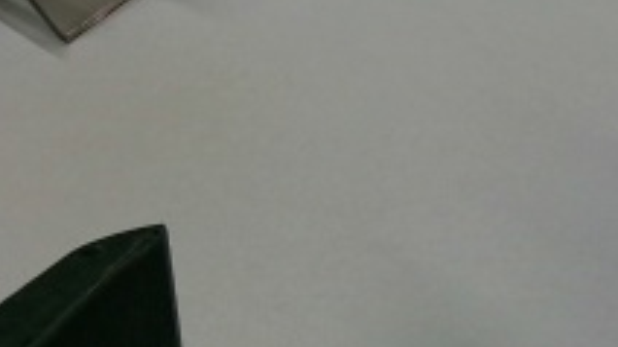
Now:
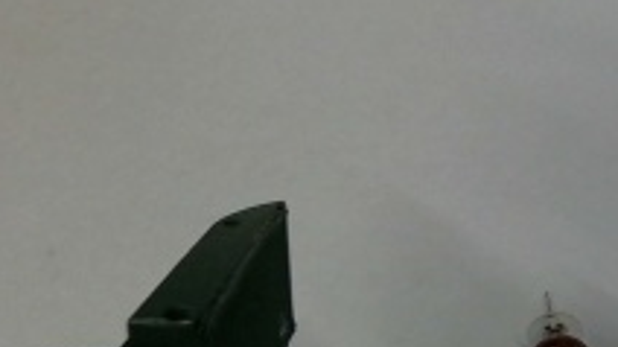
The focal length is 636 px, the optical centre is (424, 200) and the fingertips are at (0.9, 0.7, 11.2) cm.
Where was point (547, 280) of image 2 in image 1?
out of view
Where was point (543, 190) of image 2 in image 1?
[588, 283]
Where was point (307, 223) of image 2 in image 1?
[364, 310]
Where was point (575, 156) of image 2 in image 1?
out of view
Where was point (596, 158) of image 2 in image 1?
out of view
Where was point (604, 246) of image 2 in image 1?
out of view
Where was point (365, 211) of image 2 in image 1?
[421, 301]
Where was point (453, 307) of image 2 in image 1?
out of view
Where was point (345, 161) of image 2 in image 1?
[403, 256]
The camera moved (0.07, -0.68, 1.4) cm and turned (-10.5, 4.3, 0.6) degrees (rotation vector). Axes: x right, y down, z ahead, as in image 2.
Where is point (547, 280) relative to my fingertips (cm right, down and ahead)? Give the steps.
Match in image 1: out of view, so can't triangulate
Depth by eye ≈ 13.1 cm
Right of the camera = (x − centre x) × depth / focal length = (547 − 424) × 13.1 / 636 = 2.5 cm
Down from the camera = (y − centre y) × depth / focal length = (280 − 200) × 13.1 / 636 = 1.6 cm
Offset = (right, down, depth) − fingertips = (2.5, 1.6, 13.1) − (0.9, 0.7, 11.2) = (1.6, 0.9, 1.9) cm
Between the fingers? maybe
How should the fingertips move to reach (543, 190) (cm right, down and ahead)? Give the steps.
Match in image 1: (588, 283)
Lens distortion: small
Without the rotation = (588, 283) rotated by (10.5, -4.3, -0.6) degrees = (537, 164)
Shift in y = 164 − 190 = -26 px
Pixels from centre = 164 − 200 = -36 px
Depth = (focal length × move down − pixels from centre × move ahead) / shift = (636 × (-0.68) − (-36) × 1.4) / (-26) = (-432.48 − (-50.4)) / (-26) = -382.08 / (-26) = 14.7 cm
Right of the camera = (x − centre x) × depth / focal length = (543 − 424) × 14.7 / 636 = 2.8 cm
Down from the camera = (y − centre y) × depth / focal length = (190 − 200) × 14.7 / 636 = -0.2 cm
Offset = (right, down, depth) − fingertips = (2.8, -0.2, 14.7) − (0.9, 0.7, 11.2) = (1.9, -0.9, 3.5) cm
Between the fingers? no
